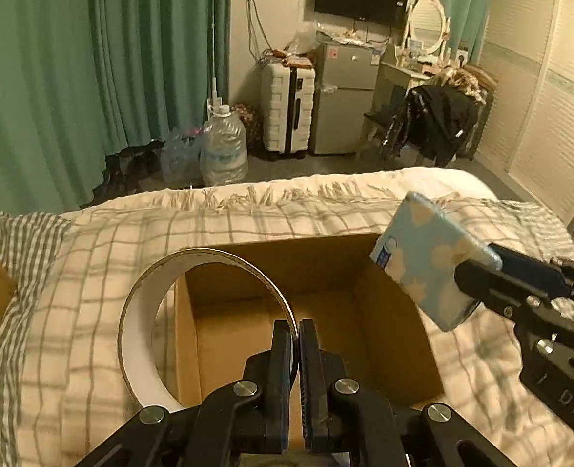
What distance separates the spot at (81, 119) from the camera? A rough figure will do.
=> 136 cm
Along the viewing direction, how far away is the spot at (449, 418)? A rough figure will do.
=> 6 cm
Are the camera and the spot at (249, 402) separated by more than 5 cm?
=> yes
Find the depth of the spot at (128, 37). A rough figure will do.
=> 148 cm
